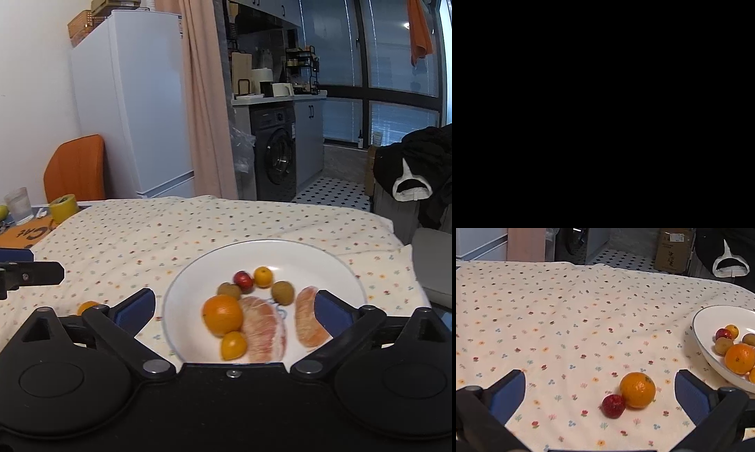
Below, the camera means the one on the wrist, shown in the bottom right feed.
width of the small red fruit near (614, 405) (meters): 0.024
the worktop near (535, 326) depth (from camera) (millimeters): 394
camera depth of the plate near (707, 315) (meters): 0.427
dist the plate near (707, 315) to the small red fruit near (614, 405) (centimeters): 23.3
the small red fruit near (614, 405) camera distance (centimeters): 27.4
